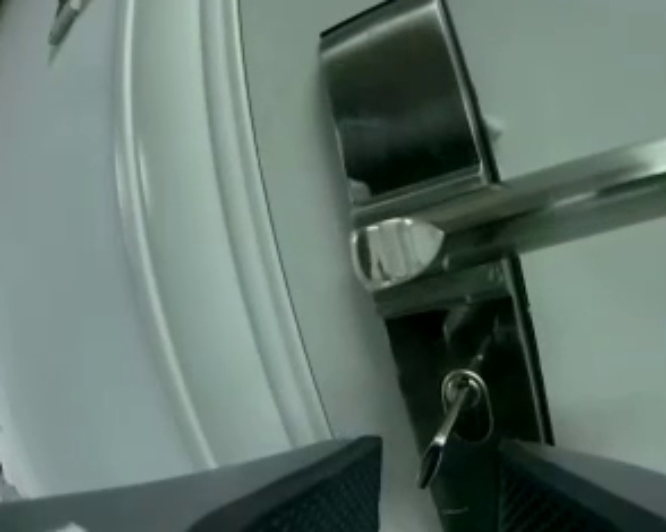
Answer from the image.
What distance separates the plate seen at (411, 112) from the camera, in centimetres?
14.6 centimetres

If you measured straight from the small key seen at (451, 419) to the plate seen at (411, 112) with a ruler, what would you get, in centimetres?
14.6 centimetres

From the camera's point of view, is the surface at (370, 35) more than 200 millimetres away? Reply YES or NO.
NO

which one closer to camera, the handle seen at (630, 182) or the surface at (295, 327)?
the handle seen at (630, 182)

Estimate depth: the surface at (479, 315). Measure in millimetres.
137 millimetres

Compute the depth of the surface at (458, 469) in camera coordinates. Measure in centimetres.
15.4 centimetres

